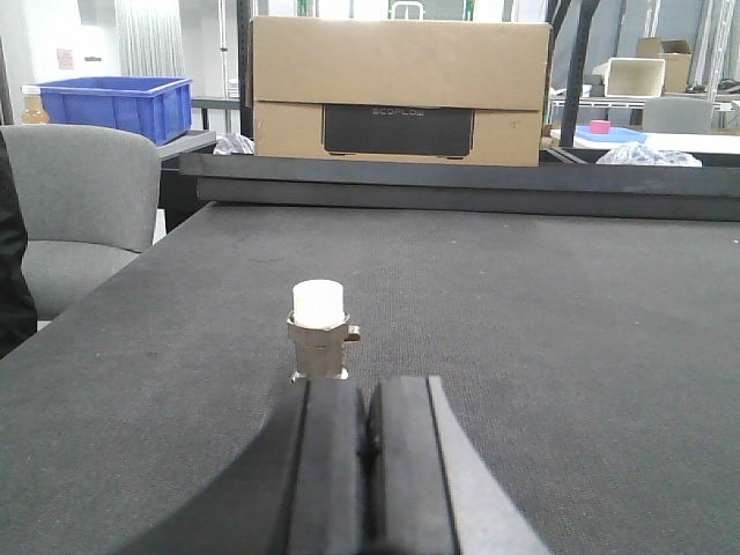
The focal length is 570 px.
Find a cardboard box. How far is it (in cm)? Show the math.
Position in the image: (399, 88)
Edge pixels: (254, 88), (544, 95)
Apparent size = √((544 - 254)² + (95 - 88)²) = 290 px
Real size ≈ 44.0 cm
Depth = focal length × real size / apparent size = 570 × 44.0 / 290 = 86.5 cm
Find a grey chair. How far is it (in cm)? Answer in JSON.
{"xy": [75, 209], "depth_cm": 115.1}
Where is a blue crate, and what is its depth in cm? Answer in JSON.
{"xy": [115, 104], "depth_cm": 138.7}
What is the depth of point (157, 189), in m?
1.10
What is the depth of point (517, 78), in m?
0.86
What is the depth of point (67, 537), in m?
0.29
